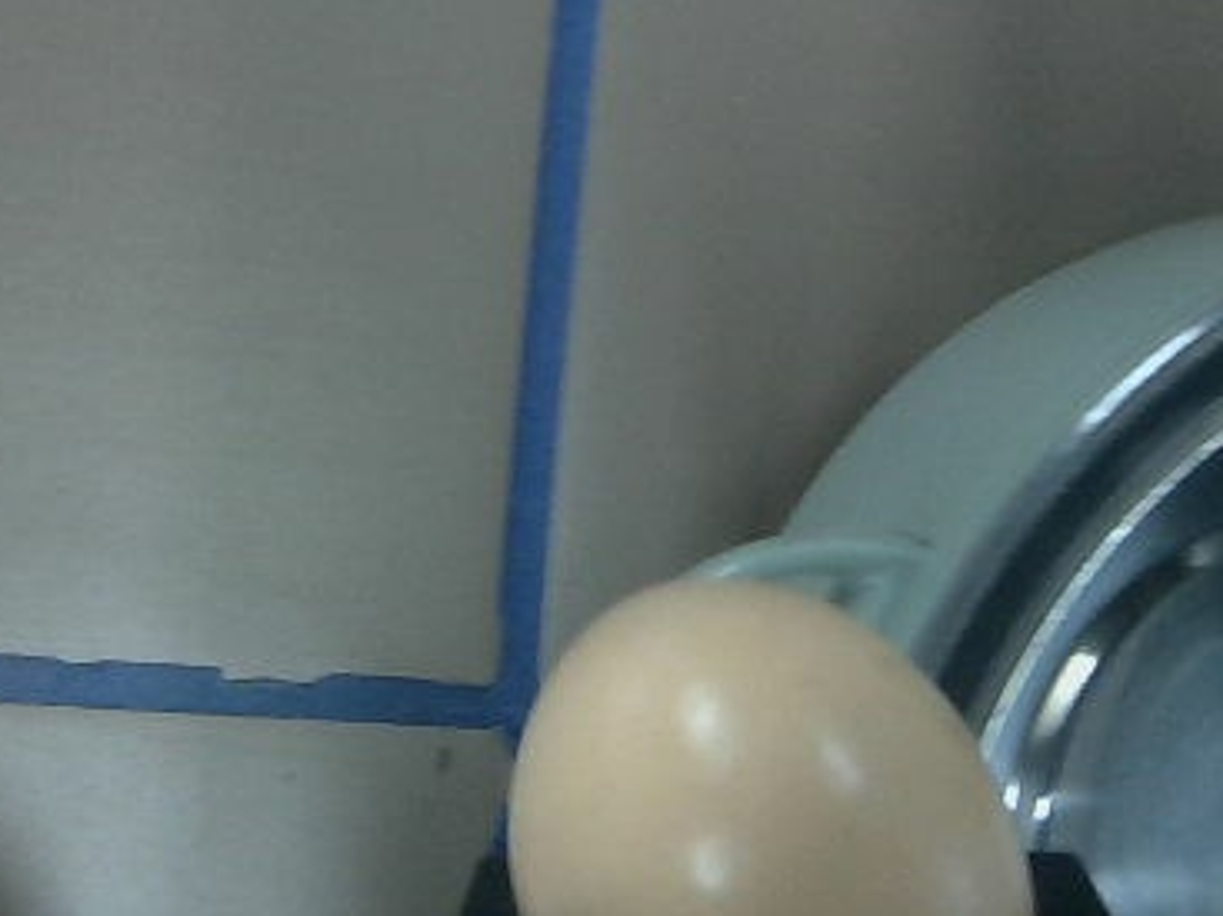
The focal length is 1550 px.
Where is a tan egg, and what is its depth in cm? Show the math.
Pixel: (771, 874)
Endpoints: (518, 884), (1028, 884)
Size in pixels = 1028 - 518 = 510 px
Real size ≈ 4.6 cm
Depth = focal length × real size / size in pixels = 1550 × 4.6 / 510 = 14.0 cm
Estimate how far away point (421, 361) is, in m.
0.332
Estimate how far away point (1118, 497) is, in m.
0.210
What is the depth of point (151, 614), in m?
0.328
